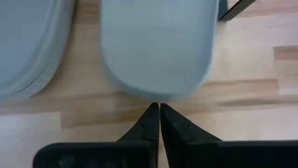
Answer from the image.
What is the direct line distance between the pale grey slide at pixel 156,46 and the spot at 86,57 in inches? Roughly is fine. Answer: 2
Please report the distance between the lens and the pale grey slide at pixel 156,46. I need it in inches. Roughly is fine. Answer: 4
How far does the spot at 255,39 lie from the point of view of this shot in inches? Roughly is fine. Answer: 5
Tell me the distance from the camera to the spot at 56,133. I need it in inches. Roughly is fine. Answer: 4
At what distance from the camera does the spot at 143,105 appear in inches? Roughly is fine. Answer: 5
